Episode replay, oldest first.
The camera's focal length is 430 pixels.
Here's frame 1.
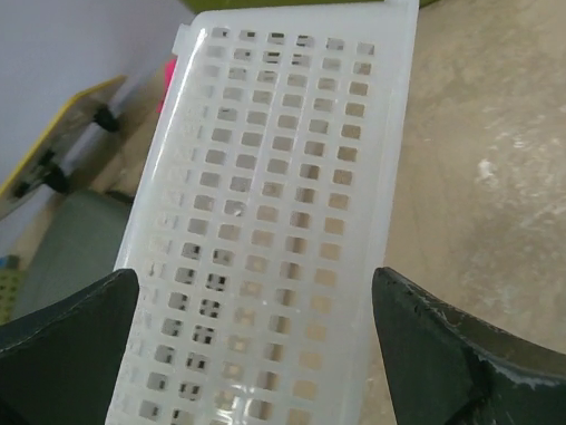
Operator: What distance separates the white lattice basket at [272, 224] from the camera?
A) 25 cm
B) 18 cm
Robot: B
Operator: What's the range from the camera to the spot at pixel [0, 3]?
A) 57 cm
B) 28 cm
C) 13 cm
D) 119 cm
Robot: A
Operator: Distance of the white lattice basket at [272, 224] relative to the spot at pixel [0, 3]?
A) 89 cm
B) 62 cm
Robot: B
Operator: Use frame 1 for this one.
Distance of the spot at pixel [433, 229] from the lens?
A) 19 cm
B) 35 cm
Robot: B
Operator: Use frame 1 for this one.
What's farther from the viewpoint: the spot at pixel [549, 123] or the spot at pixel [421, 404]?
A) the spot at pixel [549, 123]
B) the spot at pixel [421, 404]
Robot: A
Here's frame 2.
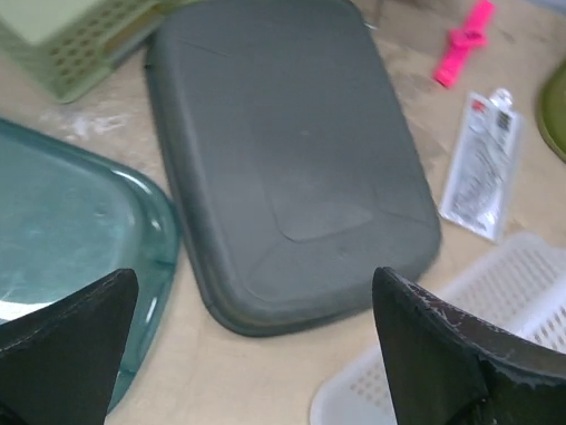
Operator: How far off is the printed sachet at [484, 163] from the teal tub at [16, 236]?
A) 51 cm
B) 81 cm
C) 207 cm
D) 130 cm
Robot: A
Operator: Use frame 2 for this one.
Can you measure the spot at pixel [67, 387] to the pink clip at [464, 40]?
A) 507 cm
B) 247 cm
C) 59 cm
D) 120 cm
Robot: C
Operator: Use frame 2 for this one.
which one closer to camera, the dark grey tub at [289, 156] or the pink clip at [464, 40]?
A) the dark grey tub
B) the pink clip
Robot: A
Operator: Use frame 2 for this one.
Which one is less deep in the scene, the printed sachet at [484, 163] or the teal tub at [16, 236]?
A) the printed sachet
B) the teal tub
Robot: B
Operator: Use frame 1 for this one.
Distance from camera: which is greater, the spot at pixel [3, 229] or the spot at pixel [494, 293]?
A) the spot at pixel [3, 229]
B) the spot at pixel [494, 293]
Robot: A
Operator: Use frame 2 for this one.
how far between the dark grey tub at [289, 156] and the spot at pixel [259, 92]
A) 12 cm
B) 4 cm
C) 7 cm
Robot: C
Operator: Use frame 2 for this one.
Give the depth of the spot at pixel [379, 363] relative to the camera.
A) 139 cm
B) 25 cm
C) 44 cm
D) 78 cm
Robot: C
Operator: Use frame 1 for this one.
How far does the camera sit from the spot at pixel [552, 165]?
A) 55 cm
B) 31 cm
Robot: B
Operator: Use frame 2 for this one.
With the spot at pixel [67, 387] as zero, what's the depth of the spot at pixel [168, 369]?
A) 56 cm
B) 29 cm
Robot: B
